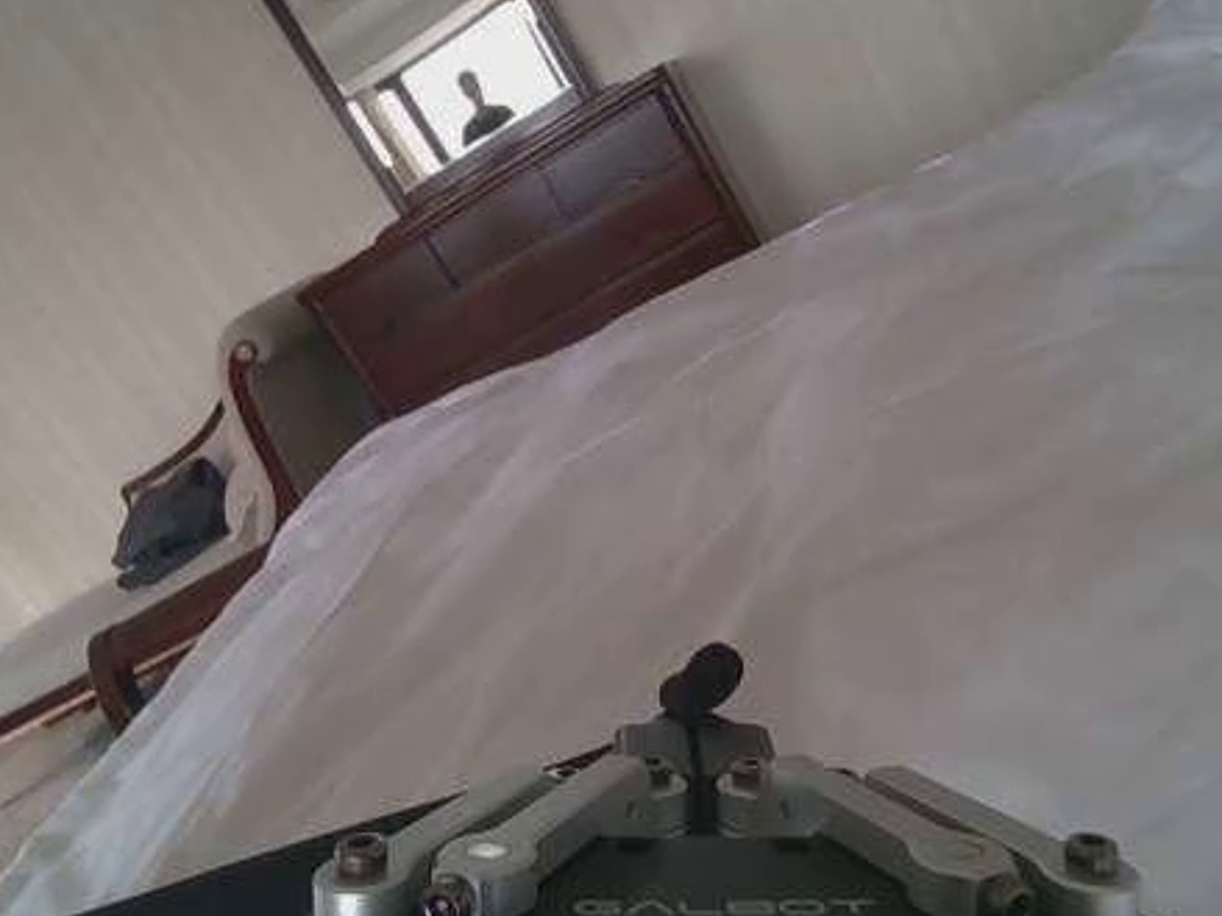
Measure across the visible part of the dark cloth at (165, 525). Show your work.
Physical size ≈ 39.9 cm
Edges: (115, 556), (224, 490)
Size in the image = √((224 - 115)² + (556 - 490)²) = 127 px
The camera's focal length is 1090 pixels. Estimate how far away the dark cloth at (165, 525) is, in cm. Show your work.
Distance = focal length · physical size / size in the image = 1090 · 39.9 / 127 = 342.4 cm
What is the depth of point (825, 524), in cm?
53.7
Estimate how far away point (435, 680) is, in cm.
64.7
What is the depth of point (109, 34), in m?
3.247
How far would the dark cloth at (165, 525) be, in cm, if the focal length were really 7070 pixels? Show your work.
Distance = focal length · physical size / size in the image = 7070 · 39.9 / 127 = 2221.2 cm
